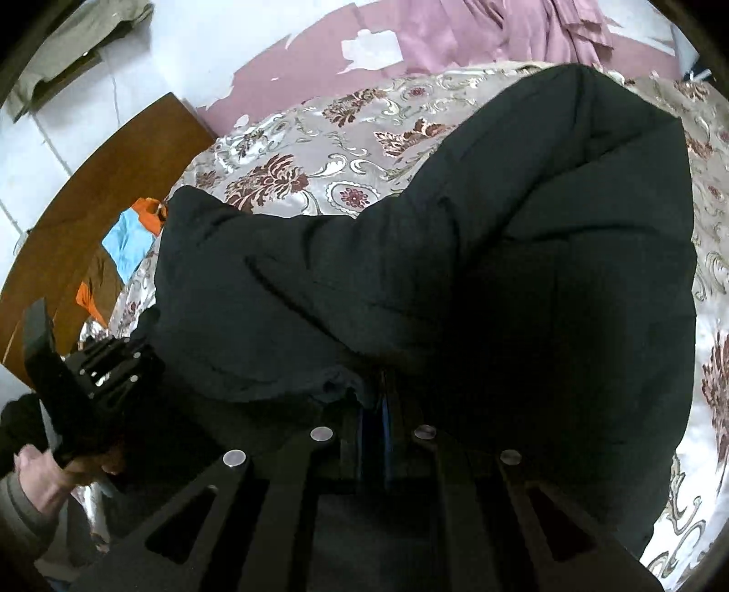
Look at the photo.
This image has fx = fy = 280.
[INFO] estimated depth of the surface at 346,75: 77.5 centimeters
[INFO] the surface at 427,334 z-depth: 12.9 centimeters
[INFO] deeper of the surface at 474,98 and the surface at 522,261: The surface at 474,98
